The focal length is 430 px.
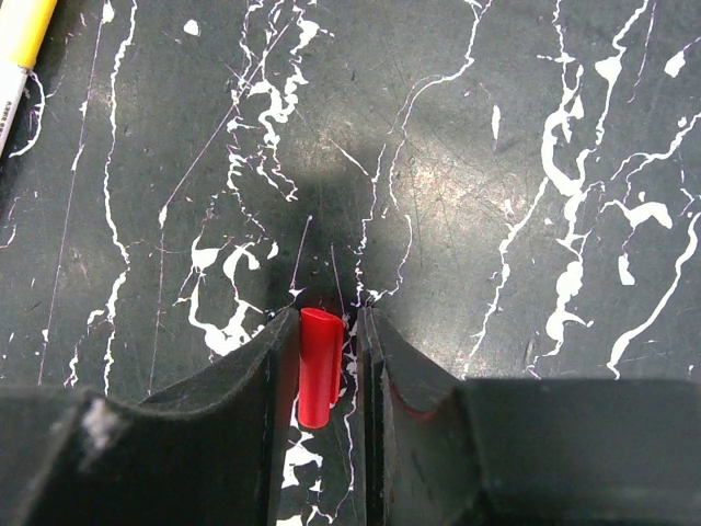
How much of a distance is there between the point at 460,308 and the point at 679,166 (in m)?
0.087

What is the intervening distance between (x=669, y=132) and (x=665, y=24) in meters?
0.033

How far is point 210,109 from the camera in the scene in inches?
5.51

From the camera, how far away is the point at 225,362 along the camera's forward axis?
0.304ft

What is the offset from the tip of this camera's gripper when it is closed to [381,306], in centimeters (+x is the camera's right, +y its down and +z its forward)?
(1.9, -0.3, 0.2)

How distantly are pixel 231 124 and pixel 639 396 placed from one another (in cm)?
13.6

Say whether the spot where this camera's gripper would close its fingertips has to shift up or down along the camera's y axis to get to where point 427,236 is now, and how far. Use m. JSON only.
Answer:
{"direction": "up", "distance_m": 0.027}

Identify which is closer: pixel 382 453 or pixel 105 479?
pixel 105 479

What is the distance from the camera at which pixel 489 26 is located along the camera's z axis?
135 millimetres

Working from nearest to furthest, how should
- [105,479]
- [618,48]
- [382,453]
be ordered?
1. [105,479]
2. [382,453]
3. [618,48]

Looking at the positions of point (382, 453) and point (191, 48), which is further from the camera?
point (191, 48)

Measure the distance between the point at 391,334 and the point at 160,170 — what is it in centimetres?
9.5

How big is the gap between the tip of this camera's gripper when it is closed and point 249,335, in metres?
0.030

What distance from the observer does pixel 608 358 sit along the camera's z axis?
0.155m

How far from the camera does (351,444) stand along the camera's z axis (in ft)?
0.530

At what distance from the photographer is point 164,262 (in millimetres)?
149

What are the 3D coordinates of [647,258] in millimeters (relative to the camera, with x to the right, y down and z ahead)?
(103, -3, 148)

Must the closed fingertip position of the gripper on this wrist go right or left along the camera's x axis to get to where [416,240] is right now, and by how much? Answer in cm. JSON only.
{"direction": "right", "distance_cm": 3.0}

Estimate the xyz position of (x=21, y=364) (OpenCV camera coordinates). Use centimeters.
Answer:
(-12.1, 3.6, 15.6)

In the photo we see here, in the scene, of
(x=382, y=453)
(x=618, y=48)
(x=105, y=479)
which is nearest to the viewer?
(x=105, y=479)

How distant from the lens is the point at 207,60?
137 millimetres

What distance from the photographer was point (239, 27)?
13.5 cm

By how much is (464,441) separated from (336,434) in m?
0.132

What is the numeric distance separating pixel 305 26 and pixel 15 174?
0.109m

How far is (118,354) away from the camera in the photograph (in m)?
0.155

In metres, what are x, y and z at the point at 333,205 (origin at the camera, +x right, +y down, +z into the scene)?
(-0.006, -0.021, 0.145)

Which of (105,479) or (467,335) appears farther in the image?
(467,335)
